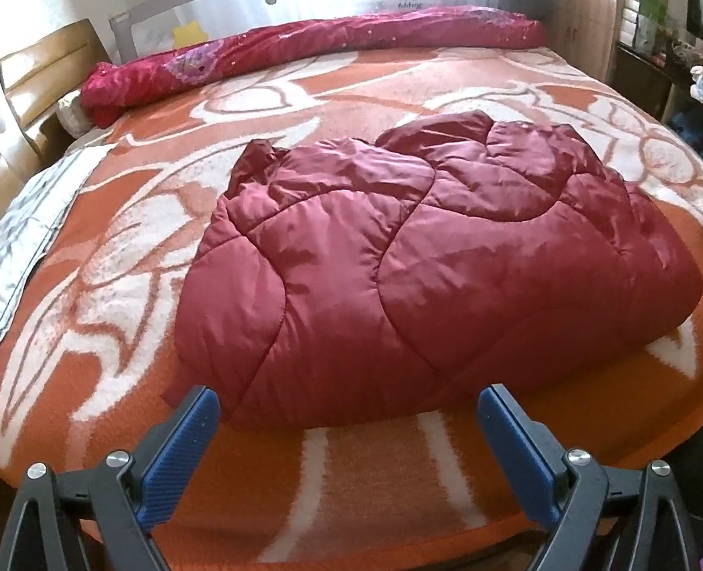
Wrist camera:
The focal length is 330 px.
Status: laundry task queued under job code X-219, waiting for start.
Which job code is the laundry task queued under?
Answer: The laundry task is queued under job code X-219.
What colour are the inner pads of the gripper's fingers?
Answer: The inner pads of the gripper's fingers are blue.
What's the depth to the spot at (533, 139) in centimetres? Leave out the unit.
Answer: 30.4
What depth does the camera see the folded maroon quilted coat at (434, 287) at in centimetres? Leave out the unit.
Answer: 19.5
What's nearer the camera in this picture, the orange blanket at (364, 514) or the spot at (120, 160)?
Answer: orange blanket at (364, 514)
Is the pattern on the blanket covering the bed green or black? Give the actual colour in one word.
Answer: White
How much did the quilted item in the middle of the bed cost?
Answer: The photo doesn't show what the quilted item cost, so I can't tell.
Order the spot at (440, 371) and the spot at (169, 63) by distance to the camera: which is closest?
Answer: spot at (440, 371)
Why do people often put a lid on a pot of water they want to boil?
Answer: A lid keeps the heat in, so the water boils sooner.
